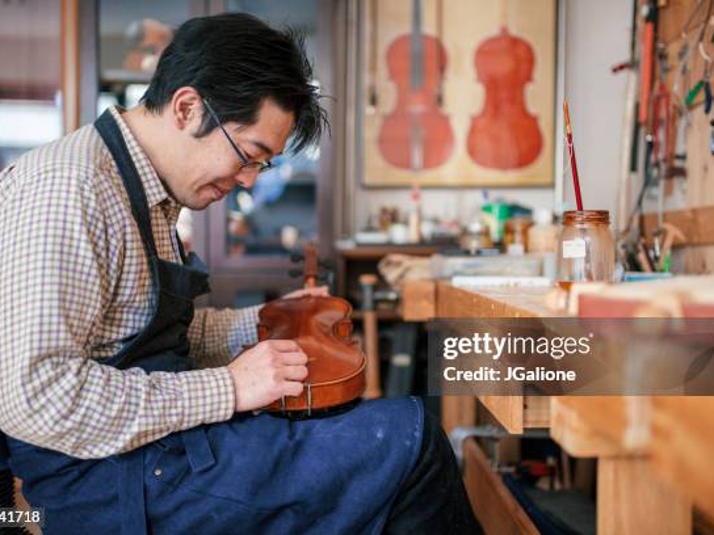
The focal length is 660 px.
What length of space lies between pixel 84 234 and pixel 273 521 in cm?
53

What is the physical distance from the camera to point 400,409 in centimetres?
109

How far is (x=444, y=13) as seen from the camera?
3.36 meters

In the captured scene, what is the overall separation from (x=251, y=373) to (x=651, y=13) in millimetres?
2028

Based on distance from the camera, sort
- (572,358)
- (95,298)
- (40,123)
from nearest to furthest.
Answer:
(572,358) → (95,298) → (40,123)

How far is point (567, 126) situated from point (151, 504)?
0.95 m

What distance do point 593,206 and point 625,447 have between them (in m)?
2.38

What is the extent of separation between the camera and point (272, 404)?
3.65 feet

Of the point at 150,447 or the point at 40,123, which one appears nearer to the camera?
the point at 150,447

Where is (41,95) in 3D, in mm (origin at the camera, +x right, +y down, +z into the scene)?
(-1378, -753, 2866)

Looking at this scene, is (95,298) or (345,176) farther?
(345,176)

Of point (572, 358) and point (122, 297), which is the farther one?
point (122, 297)

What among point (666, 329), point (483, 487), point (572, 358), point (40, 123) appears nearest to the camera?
point (666, 329)

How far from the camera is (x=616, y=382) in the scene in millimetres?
671

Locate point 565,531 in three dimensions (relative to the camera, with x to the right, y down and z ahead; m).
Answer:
(0.56, 0.72, 1.78)

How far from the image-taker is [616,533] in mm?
841

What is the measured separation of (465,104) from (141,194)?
251 cm

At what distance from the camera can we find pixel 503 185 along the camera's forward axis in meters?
3.43

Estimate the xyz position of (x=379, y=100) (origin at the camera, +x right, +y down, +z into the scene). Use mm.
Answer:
(118, -864, 3395)

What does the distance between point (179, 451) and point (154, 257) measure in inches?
13.3

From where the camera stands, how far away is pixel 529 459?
2646 mm

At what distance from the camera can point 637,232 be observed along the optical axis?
2.45m

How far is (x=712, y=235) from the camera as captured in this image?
6.37ft
